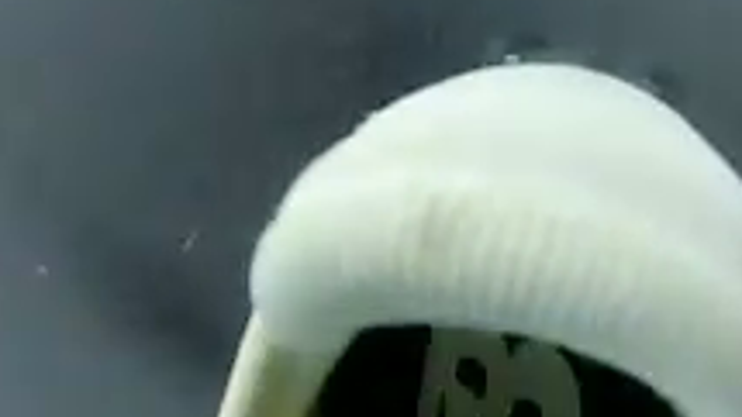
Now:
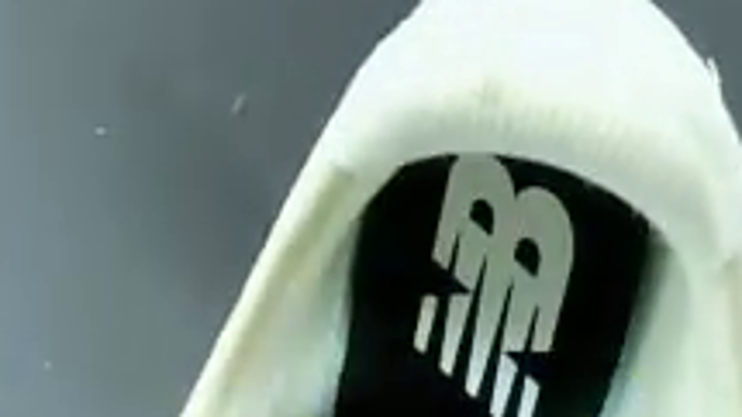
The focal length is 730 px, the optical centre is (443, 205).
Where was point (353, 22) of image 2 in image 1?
[319, 142]
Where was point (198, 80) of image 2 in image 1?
[149, 211]
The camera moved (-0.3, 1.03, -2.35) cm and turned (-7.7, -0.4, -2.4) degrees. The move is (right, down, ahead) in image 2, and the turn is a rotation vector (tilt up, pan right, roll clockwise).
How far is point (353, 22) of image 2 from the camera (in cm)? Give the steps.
In image 1: (319, 142)
Lens distortion: small
Without the rotation = (319, 142) rotated by (7.7, 0.4, 2.4) degrees = (327, 36)
Parallax in x = 327 - 353 = -26 px
Pixels from centre = 327 - 443 = -116 px
Depth = (focal length * move right - pixels from centre * move ahead) / parallax = (730 * (-0.3) - (-116) * (-2.35)) / (-26) = (-219 - 272.6) / (-26) = -491.6 / (-26) = 18.9 cm
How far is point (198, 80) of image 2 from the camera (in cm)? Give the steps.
In image 1: (149, 211)
Lens distortion: too large to triangulate
Estimated depth ~ 19.5 cm
